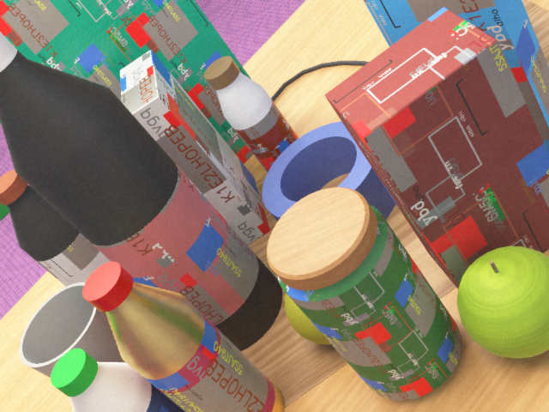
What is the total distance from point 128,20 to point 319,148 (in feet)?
0.70

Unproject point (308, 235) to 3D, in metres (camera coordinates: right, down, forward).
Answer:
(0.020, 0.018, 0.465)

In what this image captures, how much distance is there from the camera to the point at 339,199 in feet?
1.55

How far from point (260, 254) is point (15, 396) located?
0.29 m

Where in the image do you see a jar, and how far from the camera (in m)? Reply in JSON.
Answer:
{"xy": [364, 293], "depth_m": 0.451}

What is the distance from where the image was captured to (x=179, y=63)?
2.473ft

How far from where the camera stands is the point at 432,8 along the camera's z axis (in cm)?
52.2

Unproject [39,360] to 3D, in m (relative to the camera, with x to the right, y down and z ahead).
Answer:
(-0.193, 0.127, 0.635)

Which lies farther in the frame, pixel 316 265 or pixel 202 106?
pixel 202 106

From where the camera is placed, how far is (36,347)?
0.64m

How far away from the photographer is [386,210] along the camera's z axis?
2.151ft

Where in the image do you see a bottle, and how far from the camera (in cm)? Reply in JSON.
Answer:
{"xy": [250, 112], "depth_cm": 69.7}

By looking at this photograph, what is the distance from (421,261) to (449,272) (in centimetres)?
7.5

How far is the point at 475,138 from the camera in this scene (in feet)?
1.56

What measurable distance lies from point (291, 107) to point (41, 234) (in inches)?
12.36

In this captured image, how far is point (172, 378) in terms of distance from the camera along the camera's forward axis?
509mm

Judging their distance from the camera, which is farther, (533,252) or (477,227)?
(477,227)

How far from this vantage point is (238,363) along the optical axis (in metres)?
0.54

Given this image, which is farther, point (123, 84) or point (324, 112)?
point (324, 112)
